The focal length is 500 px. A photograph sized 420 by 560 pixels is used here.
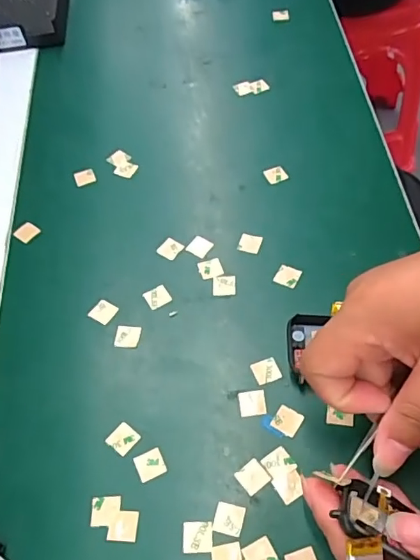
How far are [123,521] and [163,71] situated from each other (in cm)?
39.2

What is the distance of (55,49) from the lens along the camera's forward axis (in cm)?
52.7

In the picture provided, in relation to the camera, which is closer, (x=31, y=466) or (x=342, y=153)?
(x=31, y=466)

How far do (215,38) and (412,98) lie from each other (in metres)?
0.898

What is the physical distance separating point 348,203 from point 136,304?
0.175m

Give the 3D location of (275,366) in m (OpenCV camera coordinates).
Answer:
(0.041, 0.054, 0.301)

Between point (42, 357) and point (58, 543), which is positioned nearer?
point (58, 543)

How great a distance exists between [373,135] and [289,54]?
137 mm

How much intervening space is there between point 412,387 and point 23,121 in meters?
0.409

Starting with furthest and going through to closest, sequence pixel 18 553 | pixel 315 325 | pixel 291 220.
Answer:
1. pixel 291 220
2. pixel 315 325
3. pixel 18 553

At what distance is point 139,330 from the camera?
1.069ft

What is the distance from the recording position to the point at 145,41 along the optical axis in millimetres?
509

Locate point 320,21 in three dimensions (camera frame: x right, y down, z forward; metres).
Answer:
(0.109, -0.248, 0.511)

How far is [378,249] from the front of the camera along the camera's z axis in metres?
0.348

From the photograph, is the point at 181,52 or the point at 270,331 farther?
the point at 181,52

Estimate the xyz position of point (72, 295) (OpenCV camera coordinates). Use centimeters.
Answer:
(-9.5, 1.2, 35.0)

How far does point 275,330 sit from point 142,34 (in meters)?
0.355

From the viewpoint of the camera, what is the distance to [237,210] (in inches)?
15.02

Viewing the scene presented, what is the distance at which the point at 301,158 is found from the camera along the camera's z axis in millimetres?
407

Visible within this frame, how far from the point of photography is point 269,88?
1.523 ft

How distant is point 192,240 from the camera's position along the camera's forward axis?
365 mm

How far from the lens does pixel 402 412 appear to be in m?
0.222

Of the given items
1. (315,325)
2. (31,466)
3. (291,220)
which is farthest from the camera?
(291,220)
